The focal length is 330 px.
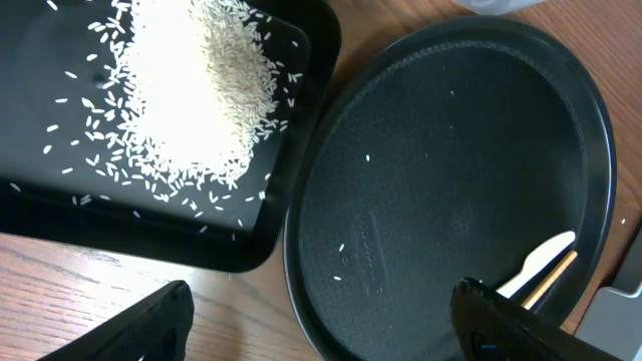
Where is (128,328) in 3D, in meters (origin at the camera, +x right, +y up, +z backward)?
(-0.039, -0.030, -0.065)

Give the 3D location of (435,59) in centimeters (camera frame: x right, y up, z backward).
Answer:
(9.5, 10.3, -27.5)

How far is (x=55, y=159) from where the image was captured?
0.684 ft

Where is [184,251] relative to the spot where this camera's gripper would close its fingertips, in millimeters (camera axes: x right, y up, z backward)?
(-97, -16, -133)

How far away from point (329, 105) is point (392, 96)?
5.5cm

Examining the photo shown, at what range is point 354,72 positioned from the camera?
26.1 cm

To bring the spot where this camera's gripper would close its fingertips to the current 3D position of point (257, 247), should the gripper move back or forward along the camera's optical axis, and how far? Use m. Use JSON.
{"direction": "forward", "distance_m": 0.150}

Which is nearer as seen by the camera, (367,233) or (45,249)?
(45,249)

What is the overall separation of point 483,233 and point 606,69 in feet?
0.723

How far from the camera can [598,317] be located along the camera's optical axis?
38.8cm

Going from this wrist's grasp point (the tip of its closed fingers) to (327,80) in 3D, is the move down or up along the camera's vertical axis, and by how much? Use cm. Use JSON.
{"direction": "up", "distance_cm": 10.2}

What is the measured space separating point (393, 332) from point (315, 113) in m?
0.225

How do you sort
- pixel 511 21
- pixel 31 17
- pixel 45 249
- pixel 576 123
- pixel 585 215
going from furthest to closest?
pixel 585 215 > pixel 576 123 > pixel 511 21 > pixel 45 249 > pixel 31 17

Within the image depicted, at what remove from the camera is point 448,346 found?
0.342 meters

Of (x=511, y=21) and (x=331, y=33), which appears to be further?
(x=511, y=21)

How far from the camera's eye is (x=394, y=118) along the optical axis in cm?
27.5

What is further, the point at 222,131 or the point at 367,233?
the point at 367,233

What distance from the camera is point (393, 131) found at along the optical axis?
0.908 feet

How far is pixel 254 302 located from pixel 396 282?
0.432ft

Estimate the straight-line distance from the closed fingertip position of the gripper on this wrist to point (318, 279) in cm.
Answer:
19.3

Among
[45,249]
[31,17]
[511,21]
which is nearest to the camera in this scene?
[31,17]

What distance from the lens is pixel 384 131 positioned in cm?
27.4

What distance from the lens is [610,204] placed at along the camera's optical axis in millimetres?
363

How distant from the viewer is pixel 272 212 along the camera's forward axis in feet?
0.813

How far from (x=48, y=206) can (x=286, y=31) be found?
0.199 meters

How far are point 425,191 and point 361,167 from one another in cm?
6.9

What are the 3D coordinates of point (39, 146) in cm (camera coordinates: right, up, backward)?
(-18.1, 2.2, -20.5)
